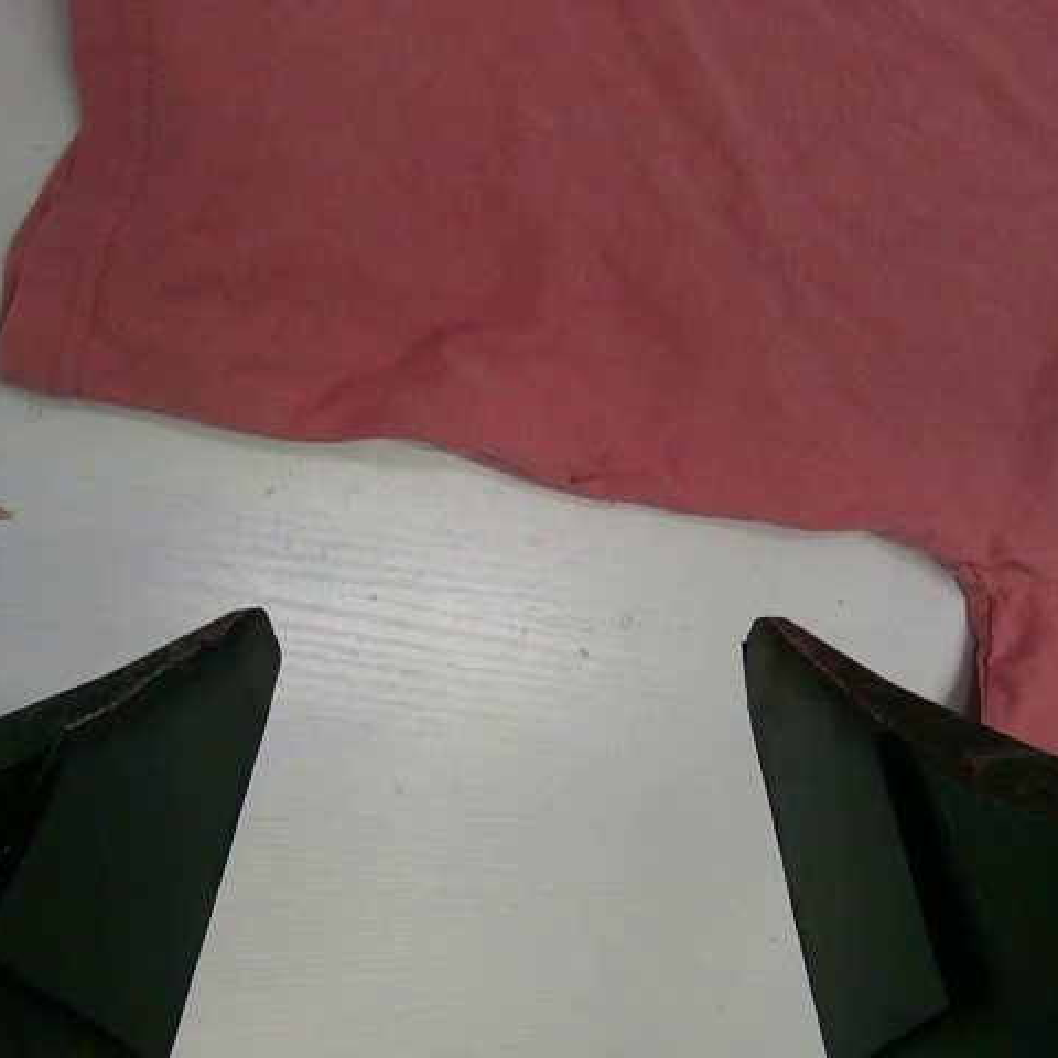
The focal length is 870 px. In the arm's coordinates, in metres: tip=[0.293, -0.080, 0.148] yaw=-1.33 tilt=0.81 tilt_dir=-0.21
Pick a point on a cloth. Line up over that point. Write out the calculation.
Cloth: pixel (796, 263)
Going straight down, the gripper lands at: (345, 522)
Gap right in the image ≈ 0.163 m
Gap up in the image ≈ 0.085 m
Image right, in the arm's axes = (cos(yaw), sin(yaw)) = (cos(-1.33), sin(-1.33)) = (0.238, -0.971)
Image up, in the arm's axes = (-sin(yaw), cos(yaw)) = (0.971, 0.238)
Move = gap right × image right + gap up × image up = 0.163 × (0.238, -0.971) + 0.085 × (0.971, 0.238) = (0.121, -0.138) m
New position = tip + move = (0.293, -0.080) + (0.121, -0.138) = (0.414, -0.218) m
Length of the move = √(0.121² + (-0.138)²) = 0.184 m
Lined up before the move (within 0.02 m)? 0.184 ≥ 0.02, so no
